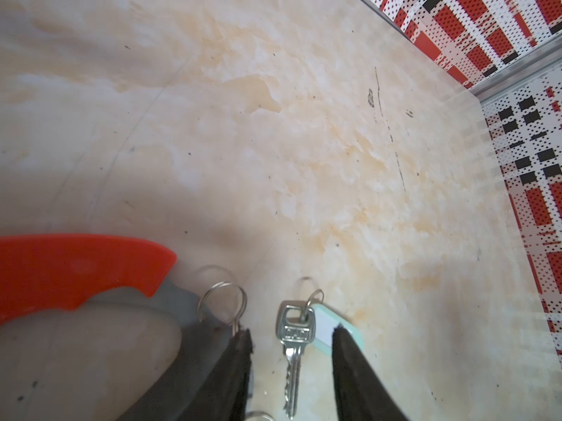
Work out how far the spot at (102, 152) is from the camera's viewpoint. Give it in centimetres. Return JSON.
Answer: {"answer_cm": 11.5}
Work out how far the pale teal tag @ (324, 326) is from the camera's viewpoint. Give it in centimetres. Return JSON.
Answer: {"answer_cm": 14.7}
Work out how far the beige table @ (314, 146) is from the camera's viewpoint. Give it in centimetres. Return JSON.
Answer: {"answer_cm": 18.9}
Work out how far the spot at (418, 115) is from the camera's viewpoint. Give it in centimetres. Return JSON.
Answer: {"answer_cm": 30.4}
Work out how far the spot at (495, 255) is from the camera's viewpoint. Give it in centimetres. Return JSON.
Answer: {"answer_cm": 32.1}
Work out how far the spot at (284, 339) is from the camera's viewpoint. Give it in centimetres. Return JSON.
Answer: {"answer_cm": 13.5}
